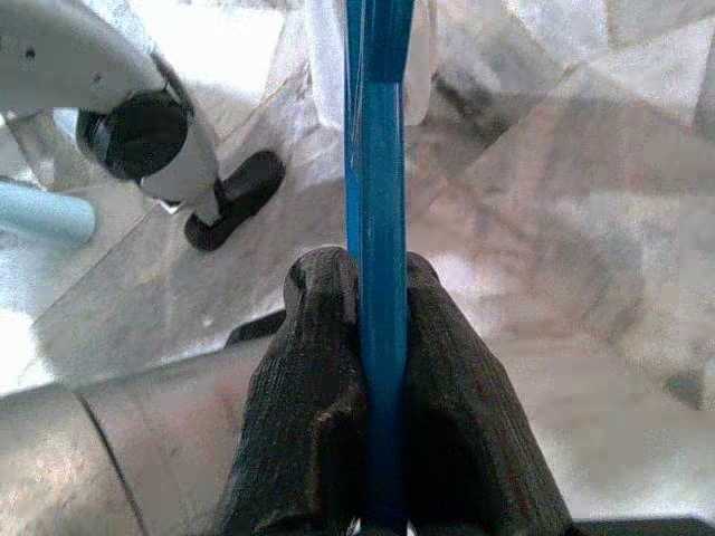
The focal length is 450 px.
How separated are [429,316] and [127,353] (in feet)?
2.505

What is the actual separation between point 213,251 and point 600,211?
57.9 cm

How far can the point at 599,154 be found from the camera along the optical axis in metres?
0.648

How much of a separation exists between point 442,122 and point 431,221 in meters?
0.155

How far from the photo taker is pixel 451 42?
700 mm

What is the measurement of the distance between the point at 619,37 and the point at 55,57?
2.380ft

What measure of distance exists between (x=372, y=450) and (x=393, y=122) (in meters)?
0.048

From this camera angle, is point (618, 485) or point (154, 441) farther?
point (618, 485)

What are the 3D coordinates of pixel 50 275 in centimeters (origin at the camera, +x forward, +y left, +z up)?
(77.2, 52.5, -2.1)

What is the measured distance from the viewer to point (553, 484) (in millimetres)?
56

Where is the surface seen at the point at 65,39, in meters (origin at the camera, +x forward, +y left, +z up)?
(0.259, 0.168, 0.129)

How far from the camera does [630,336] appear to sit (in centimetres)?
61.9

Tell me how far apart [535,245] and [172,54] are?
26.53 inches

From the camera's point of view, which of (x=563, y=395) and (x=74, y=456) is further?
(x=563, y=395)

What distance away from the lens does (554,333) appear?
25.12 inches

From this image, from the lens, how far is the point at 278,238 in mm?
698

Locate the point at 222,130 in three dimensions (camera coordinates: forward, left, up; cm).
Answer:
(73.9, 21.8, 21.8)

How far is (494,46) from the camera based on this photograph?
0.689 m

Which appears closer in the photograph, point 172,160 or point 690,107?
point 172,160

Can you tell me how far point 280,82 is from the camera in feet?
2.392

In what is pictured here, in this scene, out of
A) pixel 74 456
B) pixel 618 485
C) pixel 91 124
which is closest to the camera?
pixel 74 456

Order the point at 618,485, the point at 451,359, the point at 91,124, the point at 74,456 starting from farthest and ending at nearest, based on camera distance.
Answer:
the point at 618,485, the point at 91,124, the point at 74,456, the point at 451,359

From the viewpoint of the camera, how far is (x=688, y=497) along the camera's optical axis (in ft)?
1.944
